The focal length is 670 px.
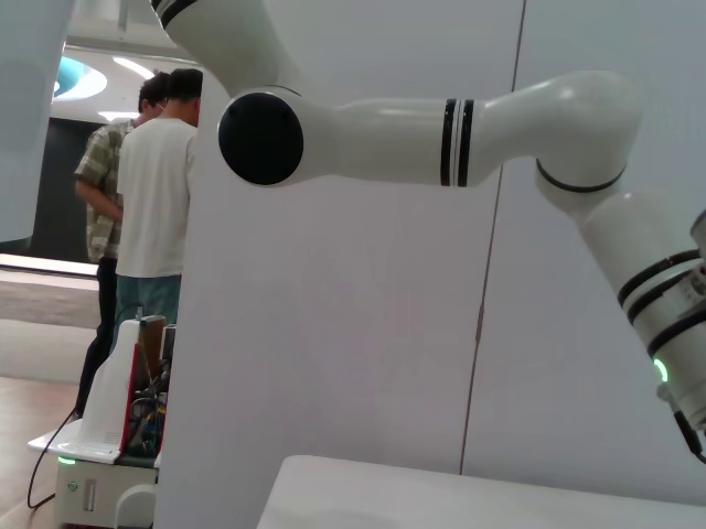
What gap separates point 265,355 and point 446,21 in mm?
444

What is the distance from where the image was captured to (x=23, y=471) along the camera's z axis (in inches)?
85.77

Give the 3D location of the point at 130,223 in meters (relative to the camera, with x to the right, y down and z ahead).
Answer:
(-0.737, -0.140, 2.156)

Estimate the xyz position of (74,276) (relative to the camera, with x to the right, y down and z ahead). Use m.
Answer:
(-1.976, 0.066, 4.656)

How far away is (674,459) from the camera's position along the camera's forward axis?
0.789 m

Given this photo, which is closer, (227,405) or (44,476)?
(227,405)

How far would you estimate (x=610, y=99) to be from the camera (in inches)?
15.62

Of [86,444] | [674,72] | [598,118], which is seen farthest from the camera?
[86,444]

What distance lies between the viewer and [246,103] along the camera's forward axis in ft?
1.301

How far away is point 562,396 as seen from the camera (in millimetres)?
790

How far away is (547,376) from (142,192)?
5.445 feet

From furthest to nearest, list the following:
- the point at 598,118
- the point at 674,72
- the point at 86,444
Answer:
the point at 86,444 → the point at 674,72 → the point at 598,118

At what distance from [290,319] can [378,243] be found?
13.9 cm

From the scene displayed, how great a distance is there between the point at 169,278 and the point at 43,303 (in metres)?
2.440

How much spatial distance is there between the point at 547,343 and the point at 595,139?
1.404 feet

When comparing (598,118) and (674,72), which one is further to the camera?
(674,72)

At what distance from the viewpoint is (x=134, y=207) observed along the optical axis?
7.033 ft

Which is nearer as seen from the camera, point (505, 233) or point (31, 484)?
point (505, 233)

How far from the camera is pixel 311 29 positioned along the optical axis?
0.780 m

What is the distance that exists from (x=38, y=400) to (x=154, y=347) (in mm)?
1158

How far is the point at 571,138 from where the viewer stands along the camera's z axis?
40.4 centimetres

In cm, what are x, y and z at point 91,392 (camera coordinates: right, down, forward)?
(-77.0, 36.2, 192.6)

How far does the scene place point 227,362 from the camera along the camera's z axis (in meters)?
0.803
